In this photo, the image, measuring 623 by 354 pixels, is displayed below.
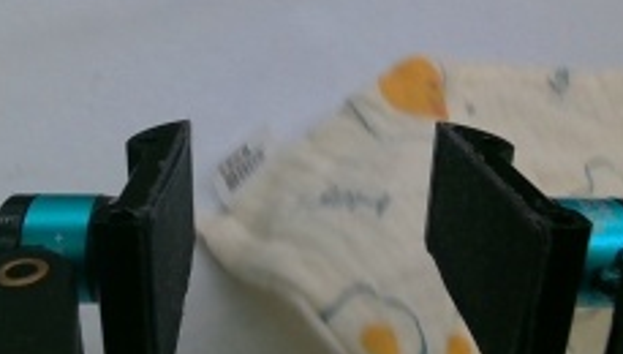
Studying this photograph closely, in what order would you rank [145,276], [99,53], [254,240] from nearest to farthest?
1. [145,276]
2. [254,240]
3. [99,53]

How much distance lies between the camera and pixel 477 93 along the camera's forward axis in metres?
0.267

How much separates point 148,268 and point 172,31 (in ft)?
0.674

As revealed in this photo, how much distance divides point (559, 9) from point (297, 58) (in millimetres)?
151

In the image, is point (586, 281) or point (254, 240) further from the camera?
point (254, 240)

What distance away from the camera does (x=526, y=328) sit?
0.079 meters

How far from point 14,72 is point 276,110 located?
108mm

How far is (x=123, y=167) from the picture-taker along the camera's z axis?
21.1cm

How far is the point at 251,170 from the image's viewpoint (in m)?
0.220

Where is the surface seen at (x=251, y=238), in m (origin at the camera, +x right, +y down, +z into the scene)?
(-0.021, 0.021, 0.204)

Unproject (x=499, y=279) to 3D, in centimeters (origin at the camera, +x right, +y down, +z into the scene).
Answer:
(2.6, 1.4, 8.6)

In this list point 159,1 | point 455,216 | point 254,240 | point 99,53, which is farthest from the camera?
point 159,1

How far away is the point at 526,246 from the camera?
0.079m

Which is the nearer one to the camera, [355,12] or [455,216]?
[455,216]

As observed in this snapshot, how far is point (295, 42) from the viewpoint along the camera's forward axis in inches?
10.51

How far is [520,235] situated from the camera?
3.16 inches

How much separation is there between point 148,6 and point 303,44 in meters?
0.074

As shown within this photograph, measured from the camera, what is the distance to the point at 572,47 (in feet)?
0.980

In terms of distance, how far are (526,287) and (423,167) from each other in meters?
0.160

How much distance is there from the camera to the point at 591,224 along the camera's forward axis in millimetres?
76

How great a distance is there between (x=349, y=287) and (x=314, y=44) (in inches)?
4.65

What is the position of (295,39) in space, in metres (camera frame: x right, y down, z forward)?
(-0.008, -0.063, 0.268)

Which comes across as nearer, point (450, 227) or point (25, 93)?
point (450, 227)
